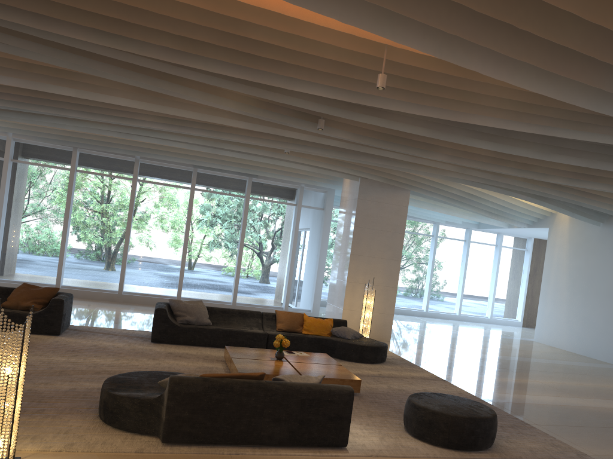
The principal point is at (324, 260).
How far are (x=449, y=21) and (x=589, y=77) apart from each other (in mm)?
1563

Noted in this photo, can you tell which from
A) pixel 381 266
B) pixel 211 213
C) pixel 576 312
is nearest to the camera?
pixel 381 266

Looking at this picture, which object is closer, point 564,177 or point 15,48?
point 15,48

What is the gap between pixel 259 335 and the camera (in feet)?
29.5

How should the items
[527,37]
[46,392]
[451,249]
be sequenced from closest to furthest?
[527,37] → [46,392] → [451,249]

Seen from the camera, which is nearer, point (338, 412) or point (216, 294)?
point (338, 412)

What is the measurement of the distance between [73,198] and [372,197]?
23.2 feet

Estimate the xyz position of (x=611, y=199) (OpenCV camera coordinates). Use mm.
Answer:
(5890, -1251, 10910)

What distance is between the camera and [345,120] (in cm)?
749

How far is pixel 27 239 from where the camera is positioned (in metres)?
12.4

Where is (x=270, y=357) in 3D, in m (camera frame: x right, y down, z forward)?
(-0.77, 1.39, 7.59)

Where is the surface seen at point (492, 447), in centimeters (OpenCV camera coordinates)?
(174, 196, 552)

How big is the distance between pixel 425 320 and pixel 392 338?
5.72m

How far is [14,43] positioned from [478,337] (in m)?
13.2

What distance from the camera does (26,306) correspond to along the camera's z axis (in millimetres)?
8240

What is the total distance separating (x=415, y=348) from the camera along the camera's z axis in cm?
1171

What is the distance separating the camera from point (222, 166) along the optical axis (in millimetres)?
12722

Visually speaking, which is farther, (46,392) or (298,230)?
(298,230)

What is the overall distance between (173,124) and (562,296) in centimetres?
1190

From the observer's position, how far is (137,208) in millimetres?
13049

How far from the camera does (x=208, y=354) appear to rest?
27.1 ft

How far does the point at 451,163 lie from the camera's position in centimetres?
904

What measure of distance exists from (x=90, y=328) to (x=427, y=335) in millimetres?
8501
